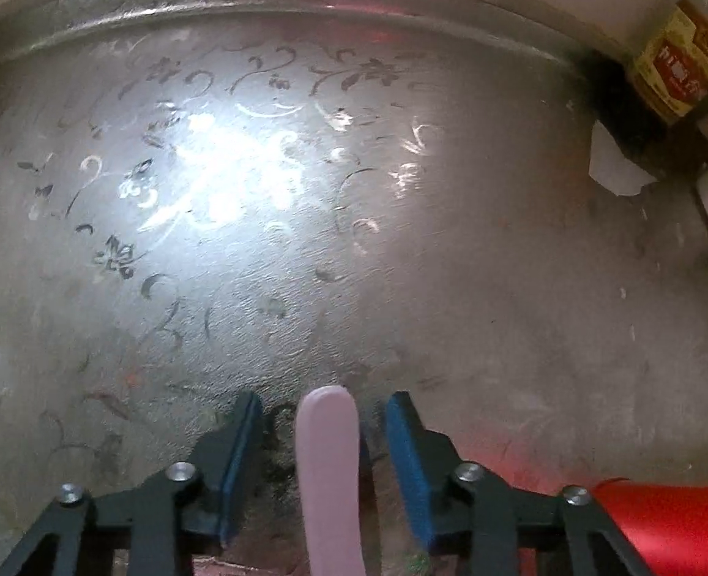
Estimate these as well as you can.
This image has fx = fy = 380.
what is distance between the counter at (261,252) and the pink utensil at (331,504)
(Unit: m)
0.095 meters

Could you work out the distance between pixel (538,256) and pixel (489,210) in m?
0.033 meters

Determine the additional camera distance of pixel (538,256) over pixel (155,276). (Unit: m)
0.039 meters

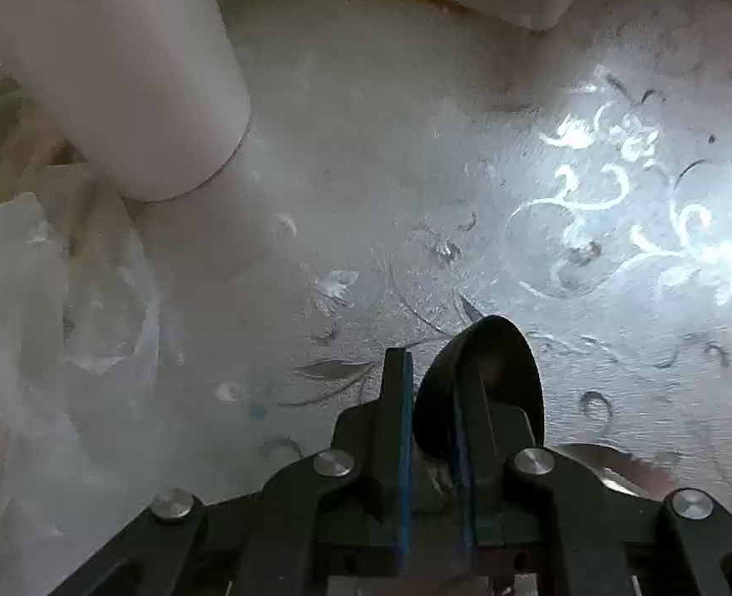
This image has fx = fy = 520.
what is distance between the black spoon at (511,365) and pixel (34,402)
(Unit: m)
0.138 meters

Could you work out the distance between pixel (190,324) and pixel (357,350) in m?
0.062 meters

